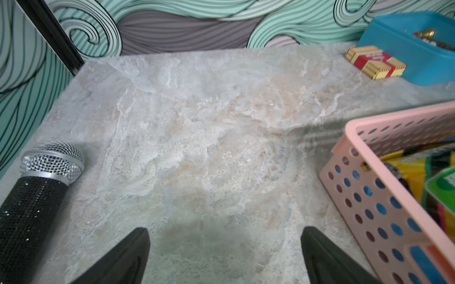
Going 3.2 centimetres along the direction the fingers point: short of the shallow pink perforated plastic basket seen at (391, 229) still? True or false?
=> False
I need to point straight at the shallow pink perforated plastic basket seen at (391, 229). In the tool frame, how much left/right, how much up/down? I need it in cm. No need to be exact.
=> Right by 13 centimetres / down by 2 centimetres
